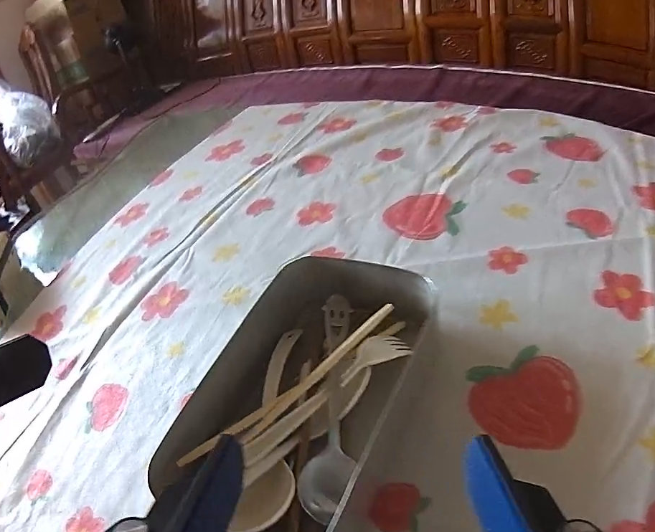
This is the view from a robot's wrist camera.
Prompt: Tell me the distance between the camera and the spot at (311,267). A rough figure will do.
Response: 34 centimeters

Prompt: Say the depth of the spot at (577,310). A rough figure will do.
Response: 31 centimeters

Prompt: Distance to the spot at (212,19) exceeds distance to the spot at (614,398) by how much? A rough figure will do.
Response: 130 centimeters

